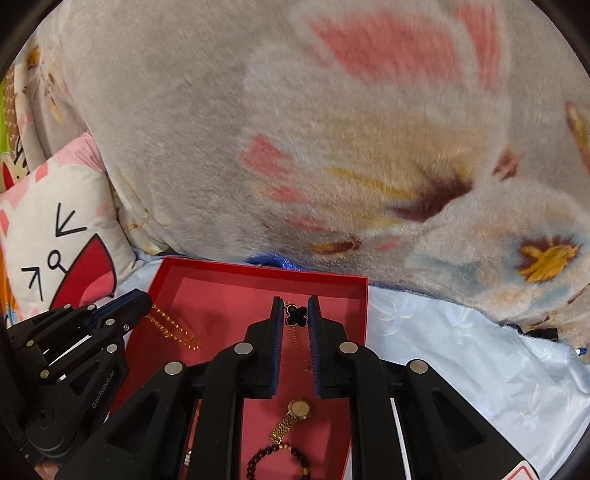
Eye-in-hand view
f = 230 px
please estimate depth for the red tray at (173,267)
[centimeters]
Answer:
Maybe 27 centimeters.
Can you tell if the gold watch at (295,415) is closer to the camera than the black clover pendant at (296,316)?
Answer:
No.
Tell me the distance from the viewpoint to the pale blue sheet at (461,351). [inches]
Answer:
7 inches, roughly.
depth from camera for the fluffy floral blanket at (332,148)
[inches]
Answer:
It's 5 inches away.
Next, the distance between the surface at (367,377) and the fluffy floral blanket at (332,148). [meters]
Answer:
Best guess: 0.12 meters.
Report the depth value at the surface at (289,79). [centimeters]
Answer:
The surface at (289,79) sits about 10 centimeters away.
